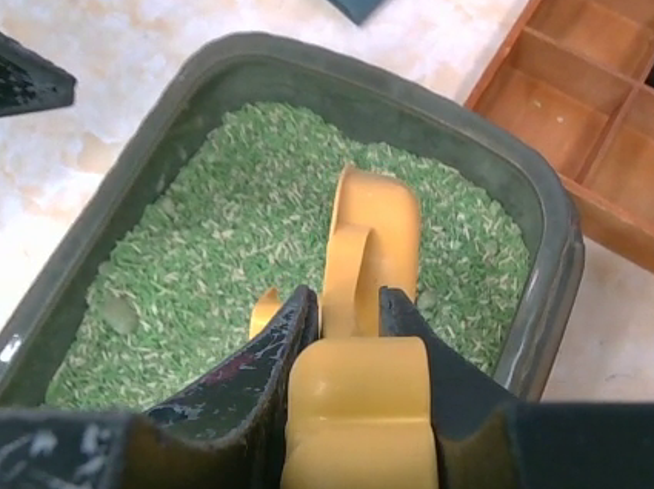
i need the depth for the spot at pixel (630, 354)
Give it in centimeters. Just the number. 36.7
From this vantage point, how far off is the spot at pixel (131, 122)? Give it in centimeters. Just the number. 43.4
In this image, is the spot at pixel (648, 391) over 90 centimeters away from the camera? no
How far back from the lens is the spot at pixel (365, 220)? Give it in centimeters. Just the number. 19.3
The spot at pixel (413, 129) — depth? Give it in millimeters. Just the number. 370
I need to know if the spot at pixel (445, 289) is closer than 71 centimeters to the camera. yes
